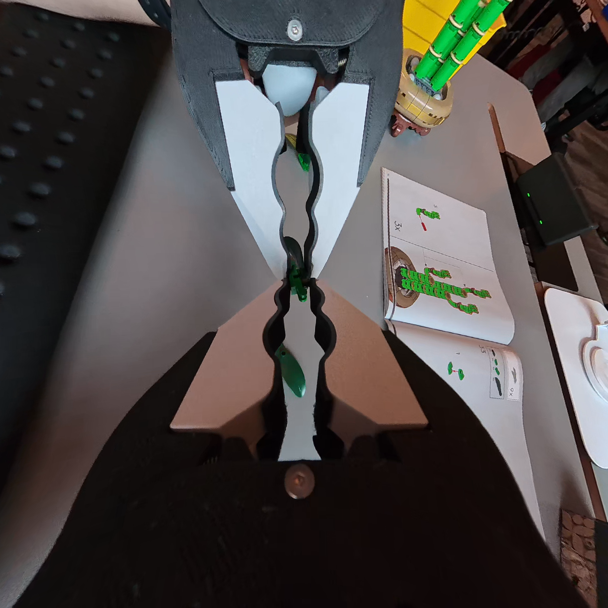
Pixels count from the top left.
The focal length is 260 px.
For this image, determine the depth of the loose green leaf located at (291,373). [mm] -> around 196 millimetres
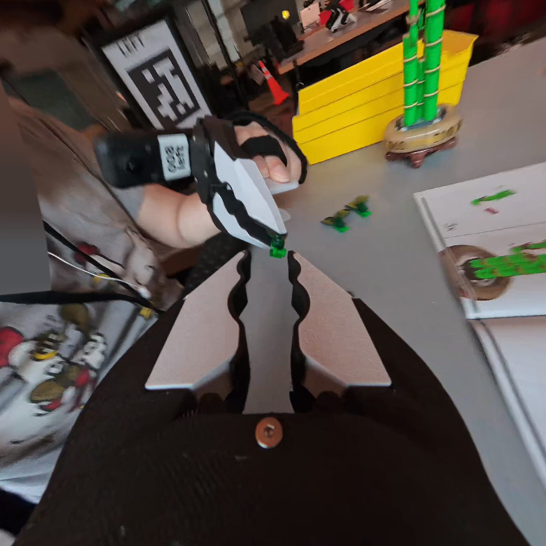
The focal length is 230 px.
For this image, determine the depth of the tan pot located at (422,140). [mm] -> around 317 millimetres
